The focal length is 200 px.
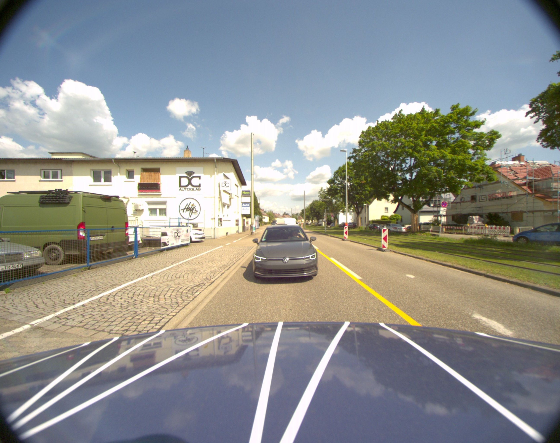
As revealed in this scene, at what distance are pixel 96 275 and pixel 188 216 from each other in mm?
12365

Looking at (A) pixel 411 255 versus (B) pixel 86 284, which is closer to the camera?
(B) pixel 86 284

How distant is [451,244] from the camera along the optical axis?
14074 millimetres

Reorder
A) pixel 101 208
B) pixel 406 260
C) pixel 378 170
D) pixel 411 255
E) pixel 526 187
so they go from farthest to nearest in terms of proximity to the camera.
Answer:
pixel 526 187, pixel 378 170, pixel 411 255, pixel 406 260, pixel 101 208

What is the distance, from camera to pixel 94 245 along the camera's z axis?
717 centimetres

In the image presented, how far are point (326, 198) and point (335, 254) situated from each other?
49732mm

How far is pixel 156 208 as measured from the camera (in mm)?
18100

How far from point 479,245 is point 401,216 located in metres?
38.5

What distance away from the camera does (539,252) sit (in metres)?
10.2

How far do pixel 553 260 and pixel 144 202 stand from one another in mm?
26331

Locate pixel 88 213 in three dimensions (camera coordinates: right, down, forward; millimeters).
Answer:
(-6828, -367, 6961)

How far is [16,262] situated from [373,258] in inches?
428

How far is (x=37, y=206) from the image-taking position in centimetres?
653

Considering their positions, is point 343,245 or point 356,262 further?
point 343,245

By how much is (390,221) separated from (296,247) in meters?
43.5

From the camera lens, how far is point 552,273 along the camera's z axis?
6345mm

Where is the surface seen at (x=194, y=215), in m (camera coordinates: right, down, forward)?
(-7.85, -0.72, 17.88)

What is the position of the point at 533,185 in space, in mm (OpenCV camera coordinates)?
(28016, -4242, 21780)

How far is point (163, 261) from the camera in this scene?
8.12 meters

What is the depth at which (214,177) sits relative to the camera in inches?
704

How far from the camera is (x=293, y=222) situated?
3926 cm

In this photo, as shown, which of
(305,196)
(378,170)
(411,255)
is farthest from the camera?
(305,196)

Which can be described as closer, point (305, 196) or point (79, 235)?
point (79, 235)
